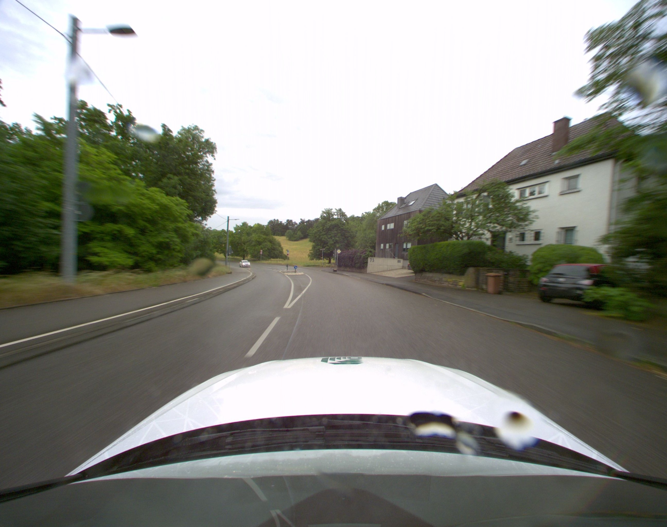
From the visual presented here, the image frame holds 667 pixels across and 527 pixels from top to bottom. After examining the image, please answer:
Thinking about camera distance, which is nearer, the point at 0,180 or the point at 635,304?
the point at 635,304

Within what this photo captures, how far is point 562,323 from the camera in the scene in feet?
18.6

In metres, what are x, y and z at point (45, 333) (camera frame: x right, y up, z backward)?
(-5.41, -1.30, -4.62)

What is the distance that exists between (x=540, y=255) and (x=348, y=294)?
9.30 meters

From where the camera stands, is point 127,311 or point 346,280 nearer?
point 127,311

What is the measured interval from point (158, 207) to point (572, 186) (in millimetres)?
23497

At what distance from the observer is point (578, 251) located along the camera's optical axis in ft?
37.2

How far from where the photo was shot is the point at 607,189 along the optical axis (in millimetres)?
12427

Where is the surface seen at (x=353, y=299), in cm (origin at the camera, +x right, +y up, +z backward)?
(64, -156, -1054)

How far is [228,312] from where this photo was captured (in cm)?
774

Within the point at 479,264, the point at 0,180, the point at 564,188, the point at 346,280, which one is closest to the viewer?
the point at 0,180

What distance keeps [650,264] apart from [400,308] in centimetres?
584

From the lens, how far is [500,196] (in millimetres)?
14819

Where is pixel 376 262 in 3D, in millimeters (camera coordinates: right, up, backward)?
(4516, -27, -29087)

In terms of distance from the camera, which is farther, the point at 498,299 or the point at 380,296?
the point at 380,296

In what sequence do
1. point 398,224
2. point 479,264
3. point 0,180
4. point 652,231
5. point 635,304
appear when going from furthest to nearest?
1. point 398,224
2. point 479,264
3. point 0,180
4. point 635,304
5. point 652,231

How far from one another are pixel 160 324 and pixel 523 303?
430 inches

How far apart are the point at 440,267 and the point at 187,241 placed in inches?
638

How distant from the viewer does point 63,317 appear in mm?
5938

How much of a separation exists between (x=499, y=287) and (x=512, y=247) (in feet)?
24.4

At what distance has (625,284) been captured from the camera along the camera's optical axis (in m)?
6.12

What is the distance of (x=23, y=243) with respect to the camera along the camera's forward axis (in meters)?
8.82

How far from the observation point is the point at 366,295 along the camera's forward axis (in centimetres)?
1171
